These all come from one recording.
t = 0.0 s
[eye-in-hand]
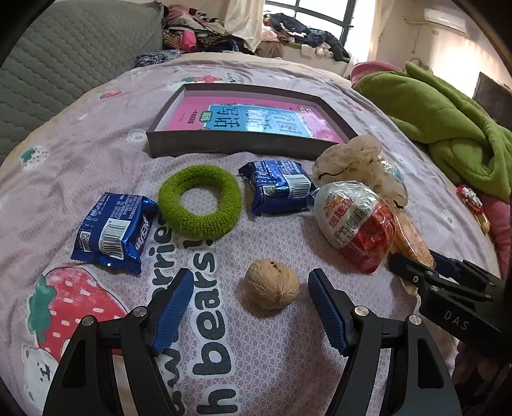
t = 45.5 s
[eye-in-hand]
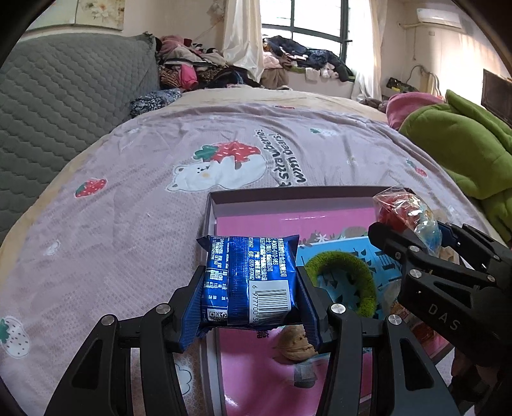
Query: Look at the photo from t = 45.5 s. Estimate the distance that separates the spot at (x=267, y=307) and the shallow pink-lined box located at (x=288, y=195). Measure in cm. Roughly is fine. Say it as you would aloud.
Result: Sixteen centimetres
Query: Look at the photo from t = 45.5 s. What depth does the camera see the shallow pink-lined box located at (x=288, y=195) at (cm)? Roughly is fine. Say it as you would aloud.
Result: Twenty-three centimetres
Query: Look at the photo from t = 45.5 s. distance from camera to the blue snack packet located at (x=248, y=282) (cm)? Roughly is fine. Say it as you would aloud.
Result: Ten centimetres
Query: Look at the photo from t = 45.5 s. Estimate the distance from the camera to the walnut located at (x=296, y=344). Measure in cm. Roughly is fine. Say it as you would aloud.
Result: Eleven centimetres
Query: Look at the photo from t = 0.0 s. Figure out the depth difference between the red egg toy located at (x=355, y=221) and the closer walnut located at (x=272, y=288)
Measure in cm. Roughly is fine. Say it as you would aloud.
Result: Two centimetres
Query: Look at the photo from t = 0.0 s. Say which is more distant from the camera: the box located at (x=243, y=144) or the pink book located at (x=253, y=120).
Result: The pink book
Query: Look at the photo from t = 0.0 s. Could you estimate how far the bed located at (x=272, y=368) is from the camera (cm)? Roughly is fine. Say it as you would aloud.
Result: Nine centimetres
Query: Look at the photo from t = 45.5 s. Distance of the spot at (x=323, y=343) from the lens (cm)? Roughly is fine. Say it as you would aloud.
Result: Six centimetres
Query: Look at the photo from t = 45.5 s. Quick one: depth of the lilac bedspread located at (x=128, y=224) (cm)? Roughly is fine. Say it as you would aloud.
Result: Twenty-one centimetres
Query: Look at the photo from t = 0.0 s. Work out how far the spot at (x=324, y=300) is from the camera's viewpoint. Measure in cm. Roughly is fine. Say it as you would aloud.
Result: Nine centimetres
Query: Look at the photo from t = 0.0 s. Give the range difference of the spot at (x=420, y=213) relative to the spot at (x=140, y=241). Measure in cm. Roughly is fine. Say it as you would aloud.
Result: Eight centimetres
